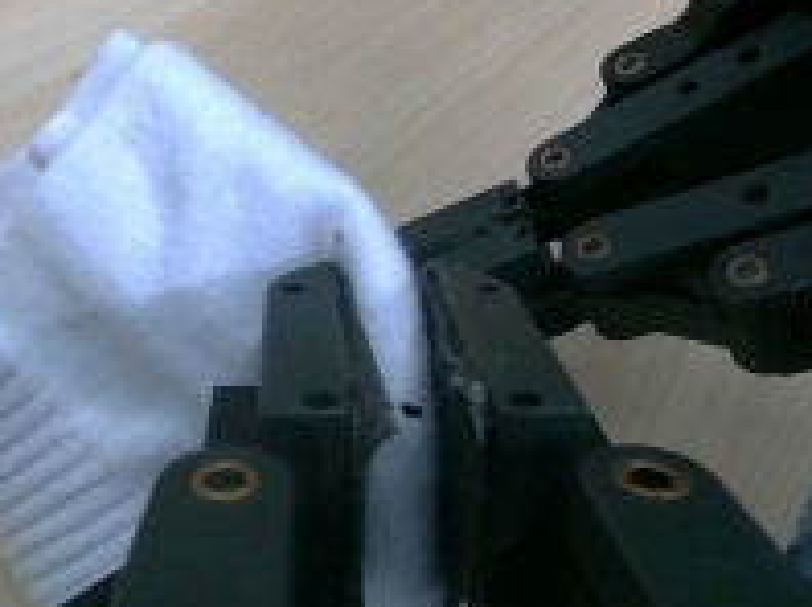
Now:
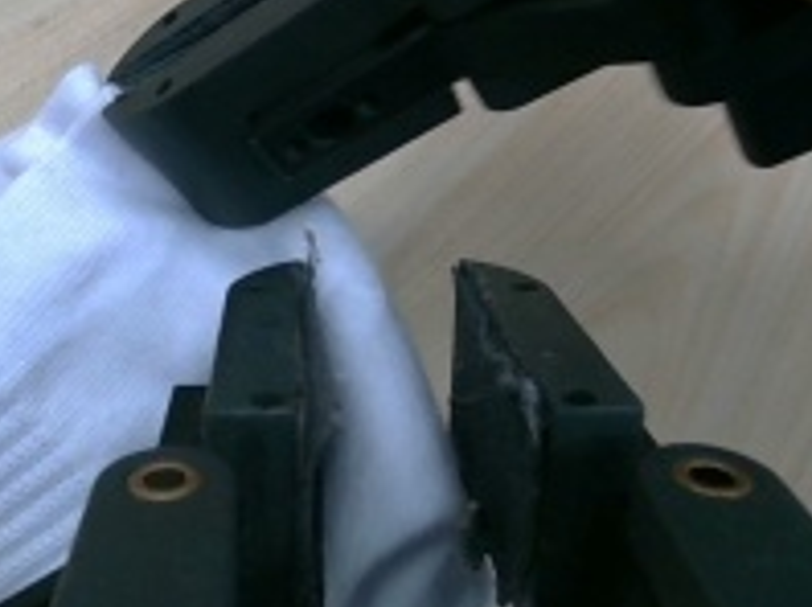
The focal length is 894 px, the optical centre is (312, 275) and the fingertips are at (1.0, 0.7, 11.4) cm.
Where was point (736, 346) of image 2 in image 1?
[675, 410]
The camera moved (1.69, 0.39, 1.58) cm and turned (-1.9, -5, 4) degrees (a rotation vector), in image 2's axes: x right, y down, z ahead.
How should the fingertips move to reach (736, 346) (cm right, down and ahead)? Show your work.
Same point in image 1: (675, 410)
Lens distortion: small
Corrected for the turn = (675, 410) rotated by (1.9, 5, -4) degrees = (776, 355)
Shift in x = 776 - 736 = 40 px
Pixels from centre = 776 - 312 = 464 px
Depth = (focal length * move right - pixels from centre * move ahead) / shift = (894 * 1.69 - 464 * 1.58) / 40 = (1510.86 - 733.12) / 40 = 777.74 / 40 = 19.4 cm
Right of the camera = (x - centre x) * depth / focal length = (736 - 312) * 19.4 / 894 = 9.2 cm
Down from the camera = (y - centre y) * depth / focal length = (346 - 275) * 19.4 / 894 = 1.5 cm
Offset = (right, down, depth) - fingertips = (9.2, 1.5, 19.4) - (1.0, 0.7, 11.4) = (8.2, 0.8, 8.0) cm
Would closing now pinch that exact spot? no
